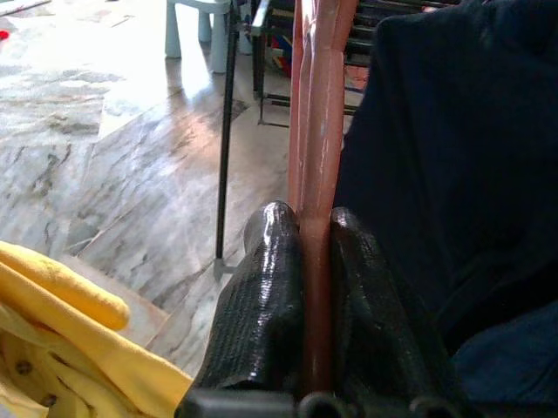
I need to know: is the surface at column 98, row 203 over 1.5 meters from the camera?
No.
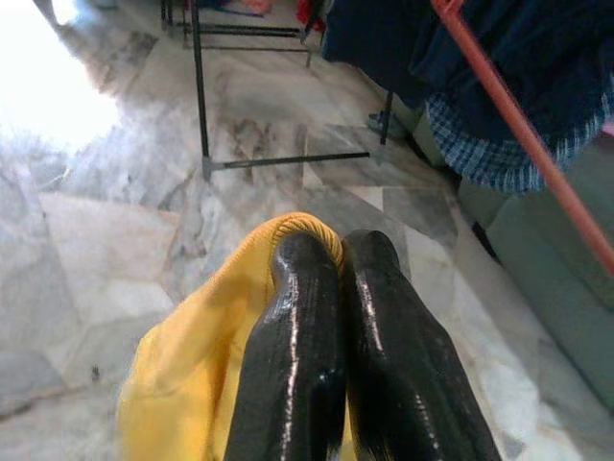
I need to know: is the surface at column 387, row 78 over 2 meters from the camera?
No.
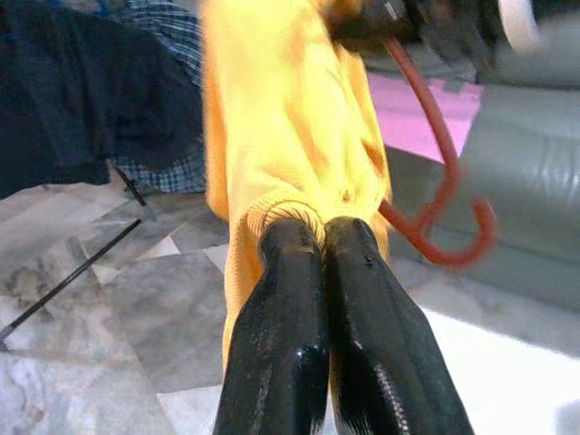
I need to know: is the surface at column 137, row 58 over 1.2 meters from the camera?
No.
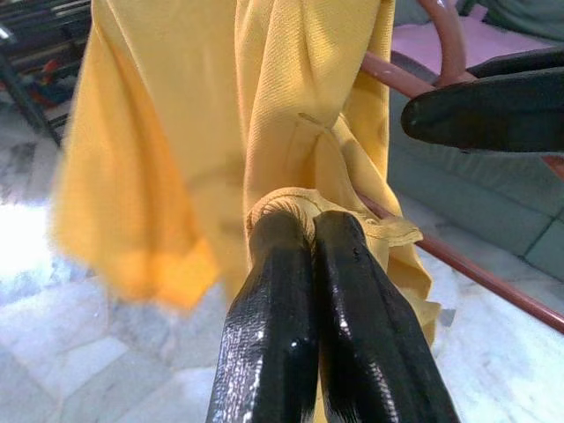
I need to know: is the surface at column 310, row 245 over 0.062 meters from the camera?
Yes.
